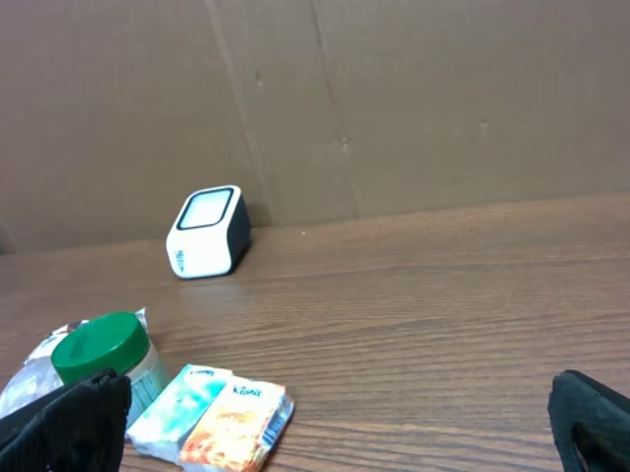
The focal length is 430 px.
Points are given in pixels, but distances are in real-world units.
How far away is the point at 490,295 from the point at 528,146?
247 mm

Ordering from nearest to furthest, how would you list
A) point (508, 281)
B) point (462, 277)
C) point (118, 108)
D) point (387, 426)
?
point (387, 426) < point (508, 281) < point (462, 277) < point (118, 108)

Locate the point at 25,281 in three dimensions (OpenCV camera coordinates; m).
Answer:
(-0.486, 0.076, 0.752)

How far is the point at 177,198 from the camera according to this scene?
74.8 cm

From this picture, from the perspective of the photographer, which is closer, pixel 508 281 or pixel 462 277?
pixel 508 281

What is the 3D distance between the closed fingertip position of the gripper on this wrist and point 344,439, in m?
0.237

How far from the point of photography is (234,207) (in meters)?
0.599

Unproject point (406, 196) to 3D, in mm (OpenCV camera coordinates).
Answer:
(135, -59, 621)

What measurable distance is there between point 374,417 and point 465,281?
190mm

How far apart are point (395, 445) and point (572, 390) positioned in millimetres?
233

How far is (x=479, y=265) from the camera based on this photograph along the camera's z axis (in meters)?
0.456

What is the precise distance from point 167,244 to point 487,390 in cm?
43.8

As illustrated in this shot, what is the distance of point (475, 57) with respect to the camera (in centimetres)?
51.0

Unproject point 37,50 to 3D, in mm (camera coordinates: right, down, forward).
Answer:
(-434, -292, 697)

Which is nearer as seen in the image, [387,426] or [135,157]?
[387,426]

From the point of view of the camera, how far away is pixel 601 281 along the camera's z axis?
1.247 ft

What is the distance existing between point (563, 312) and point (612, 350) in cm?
5.6

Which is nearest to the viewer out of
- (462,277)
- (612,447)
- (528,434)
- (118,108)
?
(612,447)

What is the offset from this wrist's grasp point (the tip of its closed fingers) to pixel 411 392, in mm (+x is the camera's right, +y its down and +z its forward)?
(68, 87, 230)

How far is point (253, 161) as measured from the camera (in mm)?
670

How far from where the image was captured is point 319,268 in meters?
0.540

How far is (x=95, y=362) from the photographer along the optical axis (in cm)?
32.2

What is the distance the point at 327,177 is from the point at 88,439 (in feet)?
1.896

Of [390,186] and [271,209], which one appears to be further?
[271,209]

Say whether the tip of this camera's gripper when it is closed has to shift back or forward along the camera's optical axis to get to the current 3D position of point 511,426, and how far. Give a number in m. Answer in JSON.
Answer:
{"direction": "forward", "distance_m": 0.181}

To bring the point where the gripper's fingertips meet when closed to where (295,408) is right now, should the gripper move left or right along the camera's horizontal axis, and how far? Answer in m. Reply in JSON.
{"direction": "left", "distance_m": 0.022}

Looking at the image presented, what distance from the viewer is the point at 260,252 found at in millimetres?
630
